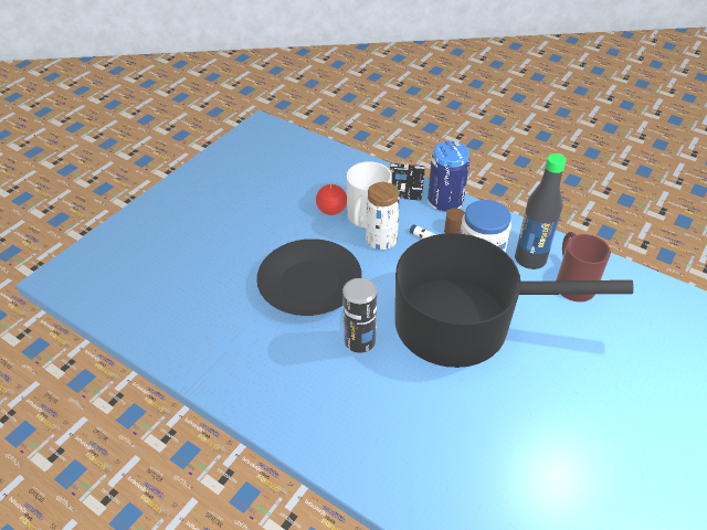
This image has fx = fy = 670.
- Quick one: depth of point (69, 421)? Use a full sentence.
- The distance from the camera to point (69, 421) comes out to 78.0 inches.
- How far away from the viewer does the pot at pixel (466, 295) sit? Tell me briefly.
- The pot at pixel (466, 295) sits 46.9 inches from the camera.
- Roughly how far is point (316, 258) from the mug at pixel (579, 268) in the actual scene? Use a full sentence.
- The distance separating point (316, 258) and the mug at pixel (579, 268) is roughly 18.5 inches.
